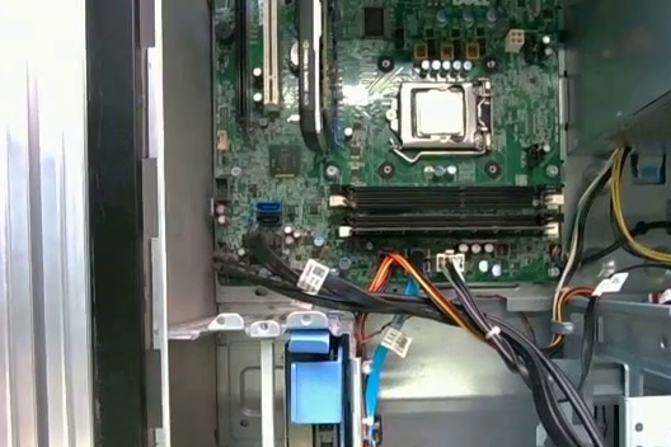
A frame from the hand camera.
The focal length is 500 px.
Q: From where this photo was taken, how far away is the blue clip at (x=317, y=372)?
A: Approximately 21.5 cm
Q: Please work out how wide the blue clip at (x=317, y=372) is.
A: Approximately 2.3 cm
